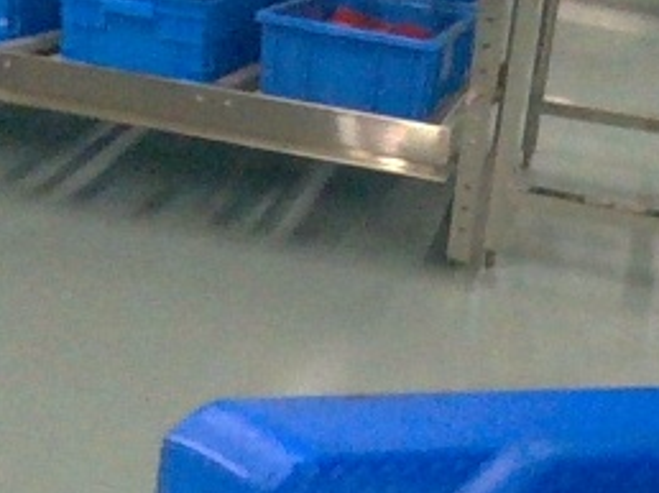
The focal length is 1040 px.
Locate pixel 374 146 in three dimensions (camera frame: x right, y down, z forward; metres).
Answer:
(0.090, -0.186, 2.042)

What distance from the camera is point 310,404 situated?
9.0cm

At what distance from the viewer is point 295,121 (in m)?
2.069

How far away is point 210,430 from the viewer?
0.285 ft

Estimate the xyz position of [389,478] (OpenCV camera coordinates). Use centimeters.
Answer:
(0.5, 1.8, 7.8)

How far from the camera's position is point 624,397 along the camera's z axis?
78mm

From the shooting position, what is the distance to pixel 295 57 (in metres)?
2.054

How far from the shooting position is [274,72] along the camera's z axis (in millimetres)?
2078

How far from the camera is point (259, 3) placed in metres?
2.369

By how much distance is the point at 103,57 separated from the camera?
7.236 ft

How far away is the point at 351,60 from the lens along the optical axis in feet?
6.628
